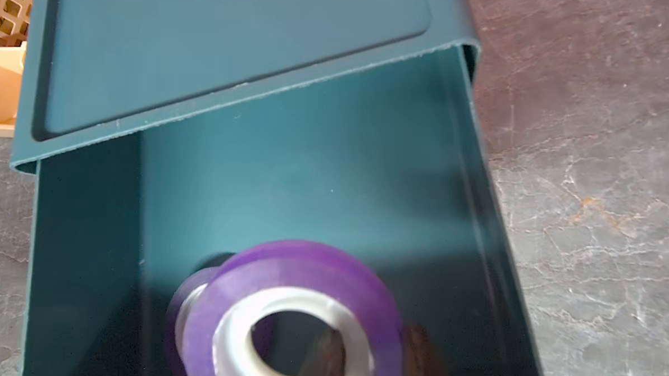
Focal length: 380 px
- the bottom drawer located at column 348, row 163 left-right offset: left 1.2 cm
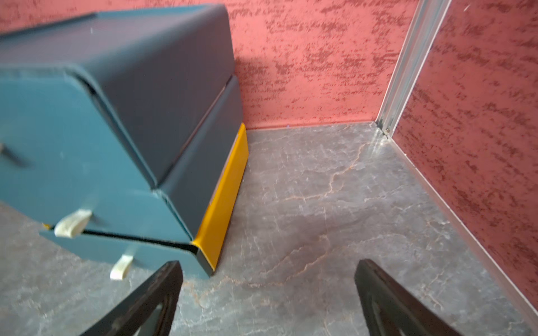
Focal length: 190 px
- the bottom drawer located at column 94, row 246 left-right offset: left 19.5 cm
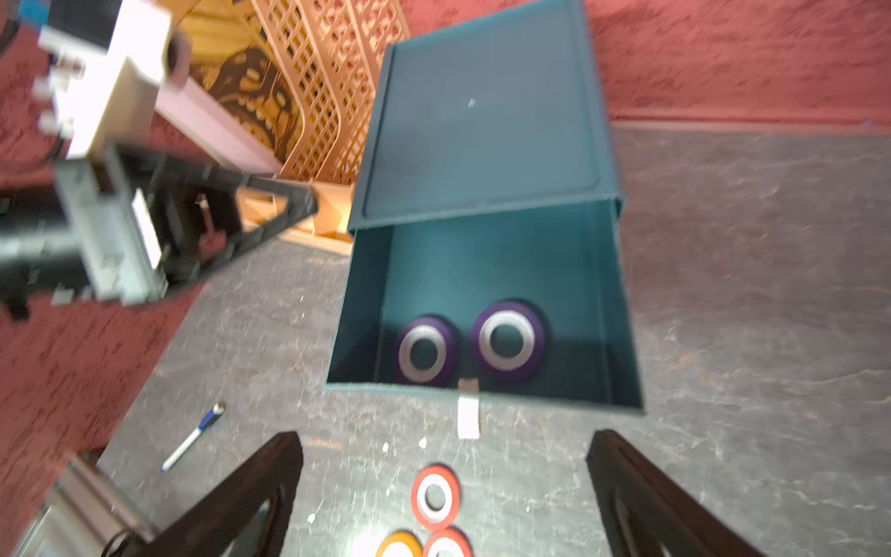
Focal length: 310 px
- the purple roll located at column 508, row 312 left-right offset: right 5.1 cm
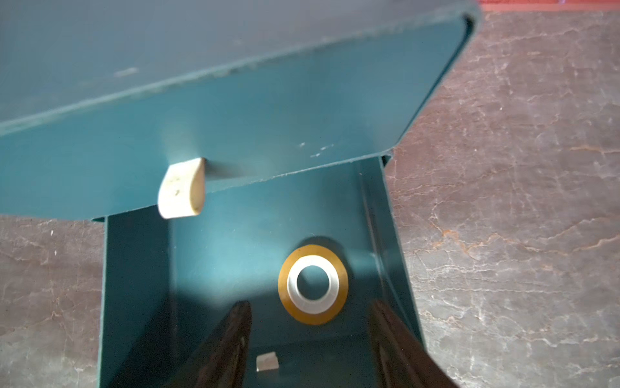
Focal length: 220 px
- the bottom drawer located at column 181, row 267 left-right offset: left 10.9 cm
